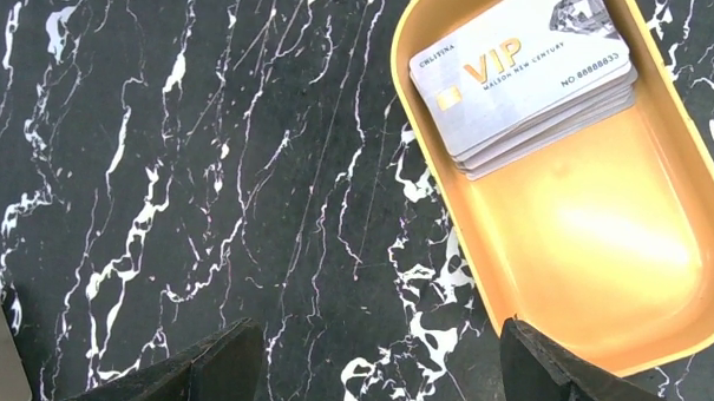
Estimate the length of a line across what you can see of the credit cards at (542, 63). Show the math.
Real size ≈ 8.5 cm
Opposite edges: (434, 119), (614, 26)
Size in the image = sqrt((614 - 434)^2 + (119 - 26)^2) = 203 px
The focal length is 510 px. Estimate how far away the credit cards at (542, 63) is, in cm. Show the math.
Depth = focal length * real size / size in the image = 510 * 8.5 / 203 = 21.4 cm
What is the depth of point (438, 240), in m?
0.273
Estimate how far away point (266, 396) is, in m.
0.313
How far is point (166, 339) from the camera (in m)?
0.342
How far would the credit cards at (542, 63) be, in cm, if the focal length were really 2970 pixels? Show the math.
Depth = focal length * real size / size in the image = 2970 * 8.5 / 203 = 124.4 cm
